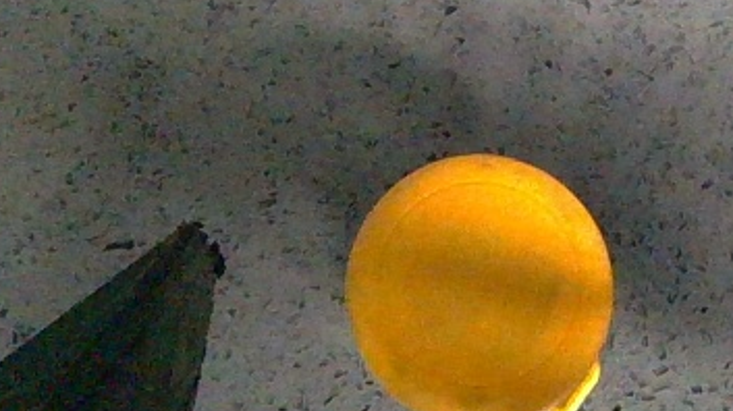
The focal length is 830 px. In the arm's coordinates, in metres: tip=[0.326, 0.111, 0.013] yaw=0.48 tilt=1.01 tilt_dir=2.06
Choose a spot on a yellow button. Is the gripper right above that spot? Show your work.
Yellow button: pixel (478, 289)
Spot straight below the gripper: (533, 276)
Gap right in the picture ≈ -0.008 m
Gap up in the picture ≈ -0.002 m
Picture right, in the arm's axes = (cos(yaw), sin(yaw)) = (cos(0.48), sin(0.48)) = (0.887, 0.462)
Picture up, in the arm's axes = (-sin(yaw), cos(yaw)) = (-0.462, 0.887)
Move = gap right × picture right + gap up × picture up = -0.008 × (0.887, 0.462) + (-0.002) × (-0.462, 0.887) = (-0.006, -0.005) m
Target = tip + move = (0.326, 0.111) + (-0.006, -0.005) = (0.320, 0.106) m
Length of the move = √((-0.006)² + (-0.005)²) = 0.008 m
Lined up (within 0.02 m)? 0.008 < 0.02, so yes
